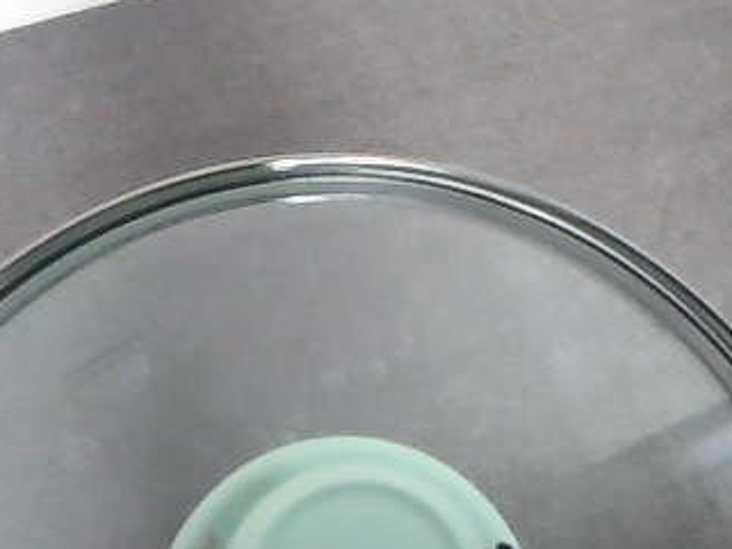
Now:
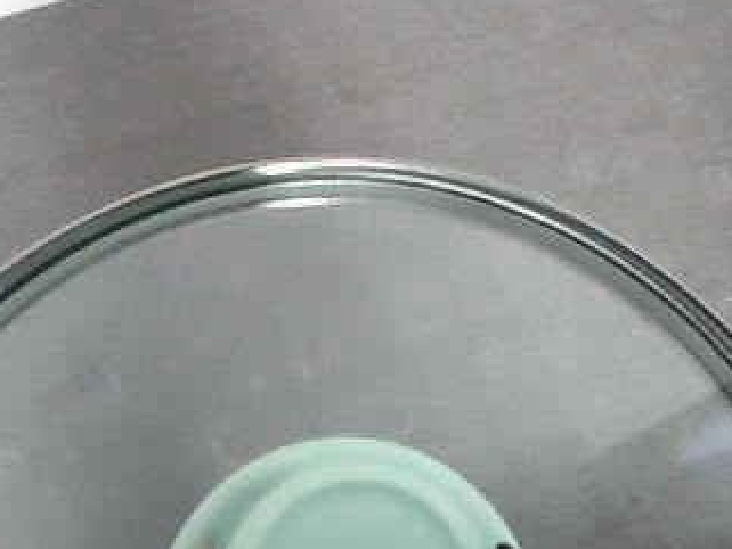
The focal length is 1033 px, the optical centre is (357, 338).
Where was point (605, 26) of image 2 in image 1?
[681, 28]
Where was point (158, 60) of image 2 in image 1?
[234, 56]
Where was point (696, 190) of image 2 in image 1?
out of view
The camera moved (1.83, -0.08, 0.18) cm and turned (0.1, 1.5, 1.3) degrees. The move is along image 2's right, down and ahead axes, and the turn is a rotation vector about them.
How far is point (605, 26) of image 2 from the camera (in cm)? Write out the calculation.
Match in image 1: (681, 28)
Lens distortion: small
Corrected for the turn = (681, 28) rotated by (-0.1, -1.5, -1.3) degrees = (644, 25)
Parallax in x = 644 - 605 = 39 px
Pixels from centre = 644 - 357 = 287 px
Depth = (focal length * move right - pixels from centre * move ahead) / parallax = (1033 * 1.83 - 287 * 0.18) / 39 = (1890.39 - 51.66) / 39 = 1838.73 / 39 = 47.1 cm
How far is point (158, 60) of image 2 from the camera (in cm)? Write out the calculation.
Match in image 1: (234, 56)
Lens distortion: small
Corrected for the turn = (234, 56) rotated by (-0.1, -1.5, -1.3) degrees = (200, 60)
Parallax in x = 200 - 158 = 42 px
Pixels from centre = 200 - 357 = -157 px
Depth = (focal length * move right - pixels from centre * move ahead) / parallax = (1033 * 1.83 - (-157) * 0.18) / 42 = (1890.39 - (-28.26)) / 42 = 1918.65 / 42 = 45.7 cm
